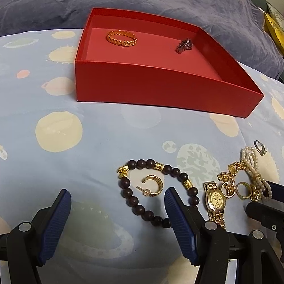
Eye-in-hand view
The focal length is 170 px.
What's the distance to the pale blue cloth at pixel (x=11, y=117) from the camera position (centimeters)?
Roughly 14.0 centimeters.
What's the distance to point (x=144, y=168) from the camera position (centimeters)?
Roughly 14.7 centimeters.
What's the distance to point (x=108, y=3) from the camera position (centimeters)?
Roughly 57.5 centimeters.
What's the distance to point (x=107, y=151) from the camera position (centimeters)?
Roughly 14.7 centimeters.
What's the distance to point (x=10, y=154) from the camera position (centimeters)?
Roughly 12.0 centimeters.
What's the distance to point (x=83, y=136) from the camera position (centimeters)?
Roughly 14.9 centimeters.
